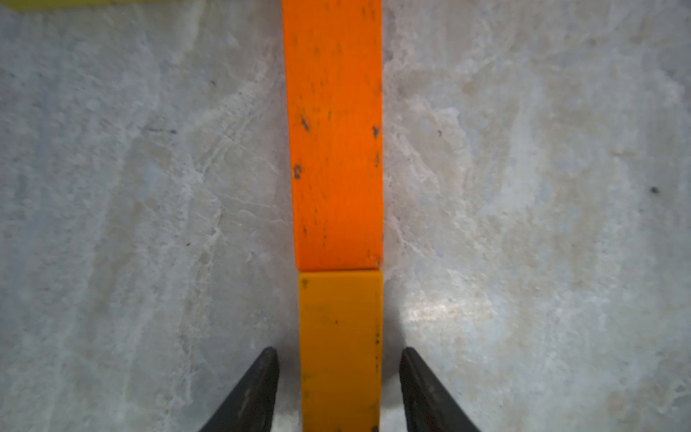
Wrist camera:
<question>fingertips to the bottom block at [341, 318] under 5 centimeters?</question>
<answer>Yes.</answer>
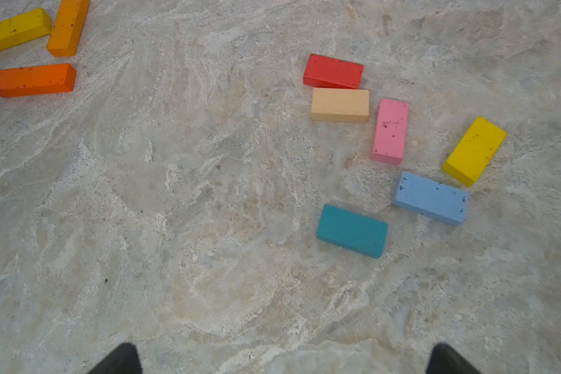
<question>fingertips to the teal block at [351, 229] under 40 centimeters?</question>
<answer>Yes.</answer>
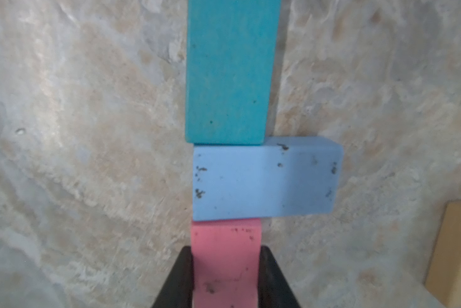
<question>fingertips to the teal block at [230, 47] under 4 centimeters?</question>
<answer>No.</answer>
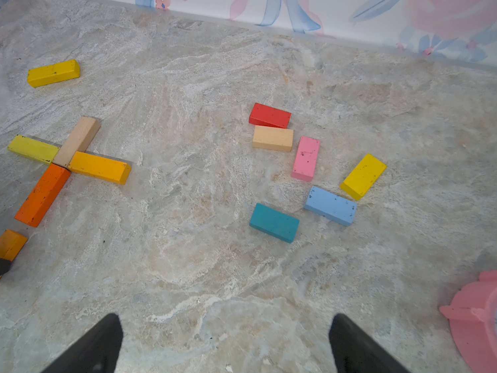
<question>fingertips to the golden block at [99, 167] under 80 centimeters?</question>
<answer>Yes.</answer>
